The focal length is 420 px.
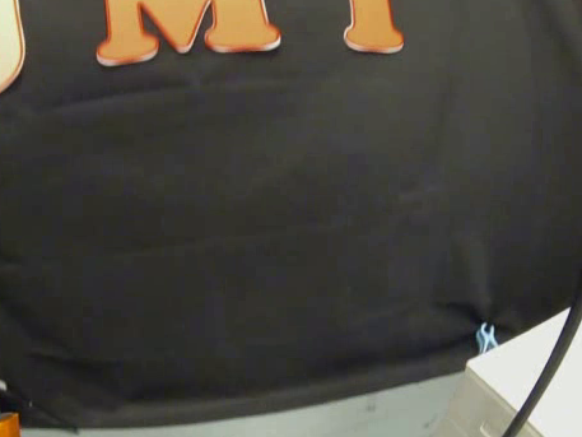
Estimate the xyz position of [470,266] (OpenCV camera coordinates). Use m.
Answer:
(0.560, 0.144, 1.164)

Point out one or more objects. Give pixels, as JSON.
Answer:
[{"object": "cabinet", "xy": [581, 419]}]

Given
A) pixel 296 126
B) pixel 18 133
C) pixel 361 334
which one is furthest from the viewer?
pixel 361 334

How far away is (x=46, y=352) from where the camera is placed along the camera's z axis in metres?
0.82

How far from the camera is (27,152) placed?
69.9cm

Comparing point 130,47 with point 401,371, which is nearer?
point 130,47

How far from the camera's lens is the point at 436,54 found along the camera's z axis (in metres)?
0.95

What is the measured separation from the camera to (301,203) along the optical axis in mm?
918

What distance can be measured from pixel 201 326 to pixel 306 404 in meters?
0.43

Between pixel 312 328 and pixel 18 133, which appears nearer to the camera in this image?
pixel 18 133

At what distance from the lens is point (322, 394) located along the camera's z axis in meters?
1.08

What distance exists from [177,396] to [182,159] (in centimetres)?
72.4

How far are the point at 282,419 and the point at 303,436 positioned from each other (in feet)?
0.29

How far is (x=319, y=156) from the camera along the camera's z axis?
35.58 inches

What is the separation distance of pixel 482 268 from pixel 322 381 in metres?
0.64

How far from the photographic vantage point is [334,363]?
1.11 meters

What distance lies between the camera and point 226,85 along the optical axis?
798mm

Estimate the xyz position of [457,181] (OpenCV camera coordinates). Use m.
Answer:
(0.465, -0.126, 1.062)
